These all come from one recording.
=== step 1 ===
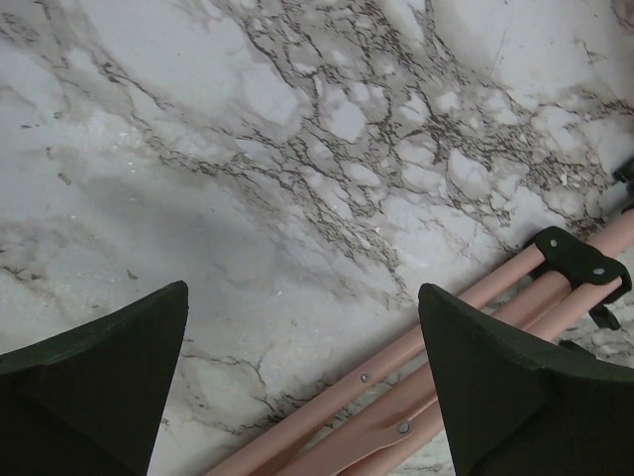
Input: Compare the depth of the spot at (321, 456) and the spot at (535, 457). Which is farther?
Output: The spot at (321, 456).
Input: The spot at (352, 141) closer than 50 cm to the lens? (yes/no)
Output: Yes.
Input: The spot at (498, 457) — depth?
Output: 8.4 cm.
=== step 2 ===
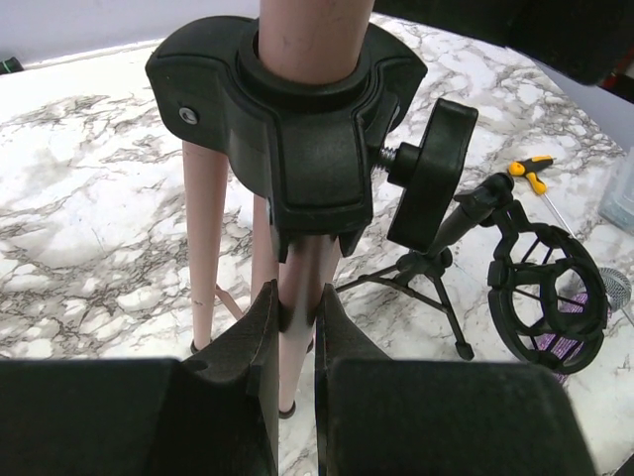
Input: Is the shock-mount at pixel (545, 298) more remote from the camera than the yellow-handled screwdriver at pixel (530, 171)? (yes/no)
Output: No.
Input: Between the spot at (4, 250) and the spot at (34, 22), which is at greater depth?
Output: The spot at (34, 22).
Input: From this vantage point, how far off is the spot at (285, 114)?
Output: 7.8 cm.
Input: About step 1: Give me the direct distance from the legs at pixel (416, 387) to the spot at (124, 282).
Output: 16.6 cm.
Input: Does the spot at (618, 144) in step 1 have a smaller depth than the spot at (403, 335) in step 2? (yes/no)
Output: Yes.
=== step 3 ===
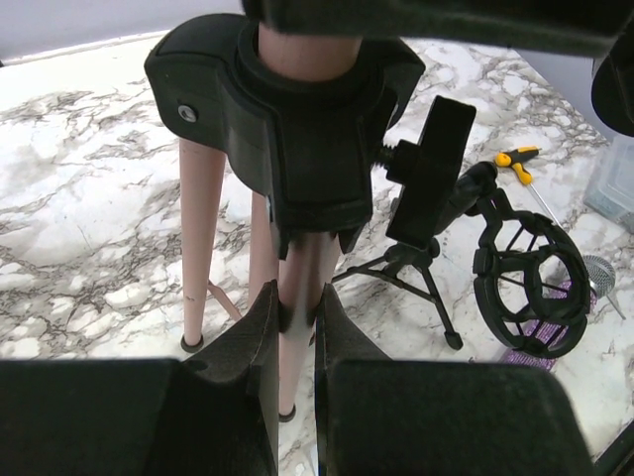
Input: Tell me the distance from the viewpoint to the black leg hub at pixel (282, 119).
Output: 7.4 cm.
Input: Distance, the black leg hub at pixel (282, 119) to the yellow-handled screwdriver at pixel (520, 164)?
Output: 55.4 cm.
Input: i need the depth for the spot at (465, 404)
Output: 3.0 cm.
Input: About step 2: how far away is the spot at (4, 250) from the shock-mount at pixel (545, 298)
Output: 45.9 cm.
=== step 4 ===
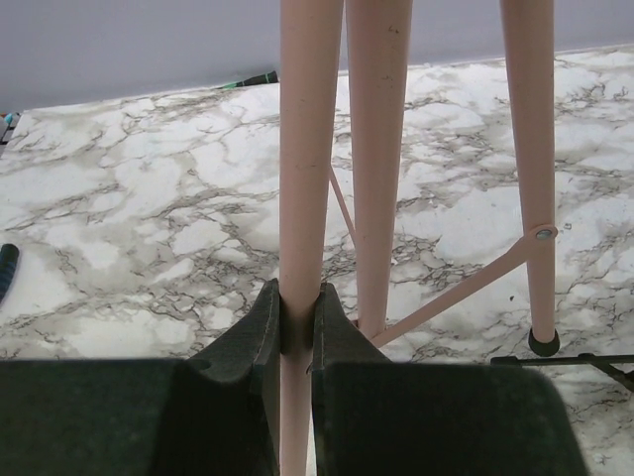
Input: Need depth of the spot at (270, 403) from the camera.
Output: 7.6 cm.
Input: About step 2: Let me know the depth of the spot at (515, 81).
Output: 64.4 cm.
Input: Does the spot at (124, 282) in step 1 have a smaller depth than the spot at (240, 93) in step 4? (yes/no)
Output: Yes.
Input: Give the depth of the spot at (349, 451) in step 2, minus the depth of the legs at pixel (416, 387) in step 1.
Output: -19.0 cm.
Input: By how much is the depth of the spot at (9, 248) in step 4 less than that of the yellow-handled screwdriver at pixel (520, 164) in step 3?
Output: 14.4 cm.
